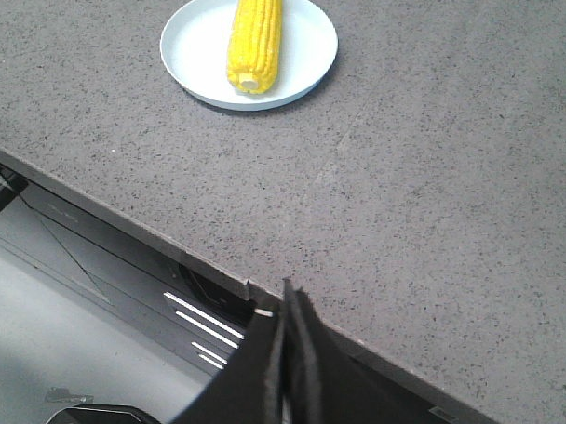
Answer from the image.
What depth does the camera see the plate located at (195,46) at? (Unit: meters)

0.493

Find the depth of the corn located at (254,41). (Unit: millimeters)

435

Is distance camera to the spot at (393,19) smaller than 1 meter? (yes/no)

Yes

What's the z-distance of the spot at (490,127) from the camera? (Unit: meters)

0.446

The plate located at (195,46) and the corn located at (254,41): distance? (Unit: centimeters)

9.1

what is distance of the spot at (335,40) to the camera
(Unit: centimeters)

47.7

